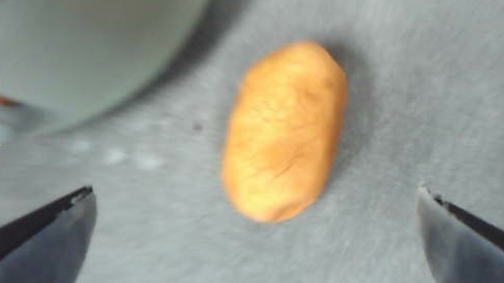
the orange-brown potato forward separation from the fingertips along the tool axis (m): 0.081
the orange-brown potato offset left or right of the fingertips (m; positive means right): 0.010
